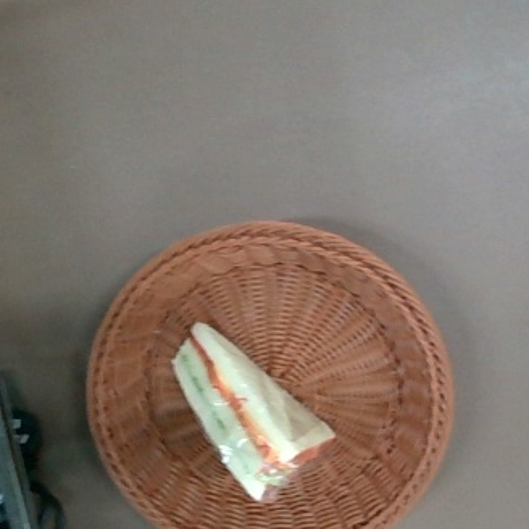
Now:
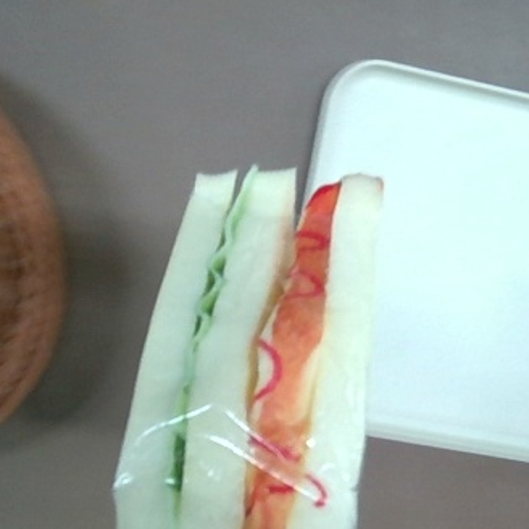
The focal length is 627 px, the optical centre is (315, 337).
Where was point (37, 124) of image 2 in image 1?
[375, 242]
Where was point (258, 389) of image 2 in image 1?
out of view
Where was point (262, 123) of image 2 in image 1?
out of view
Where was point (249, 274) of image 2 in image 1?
out of view
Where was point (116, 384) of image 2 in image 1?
[483, 426]
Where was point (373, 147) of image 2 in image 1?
out of view
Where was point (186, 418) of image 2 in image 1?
out of view
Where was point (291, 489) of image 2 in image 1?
out of view
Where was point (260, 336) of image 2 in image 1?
out of view
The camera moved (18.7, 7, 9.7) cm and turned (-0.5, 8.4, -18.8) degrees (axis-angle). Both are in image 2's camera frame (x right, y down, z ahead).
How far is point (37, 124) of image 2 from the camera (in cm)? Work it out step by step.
Same point in image 1: (375, 242)
Lens distortion: small
Corrected for the turn = (375, 242) rotated by (0.5, -8.4, 18.8) degrees = (313, 247)
Shift in x = 313 - 37 = 276 px
Pixels from centre = 313 - 315 = -2 px
Depth = (focal length · move right - pixels from centre · move ahead) / shift = (627 · 18.7 - (-2) · 9.7) / 276 = (11724.9 - (-19.4)) / 276 = 11744.3 / 276 = 42.6 cm
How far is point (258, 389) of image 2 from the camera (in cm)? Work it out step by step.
Same point in image 1: out of view, so can't triangulate
Depth ≈ 11.7 cm
